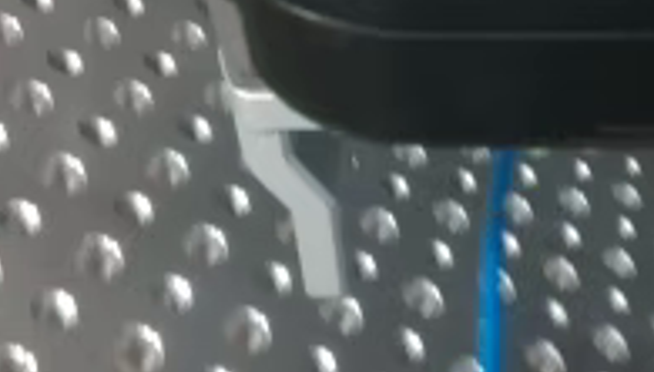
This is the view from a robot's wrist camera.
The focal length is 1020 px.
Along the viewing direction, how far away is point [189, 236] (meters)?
0.195
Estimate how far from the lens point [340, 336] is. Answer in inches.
7.5
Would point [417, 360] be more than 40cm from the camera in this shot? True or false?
false
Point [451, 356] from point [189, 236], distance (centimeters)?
5.5
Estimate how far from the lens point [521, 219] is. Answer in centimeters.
23.5
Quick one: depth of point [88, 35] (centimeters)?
22.7
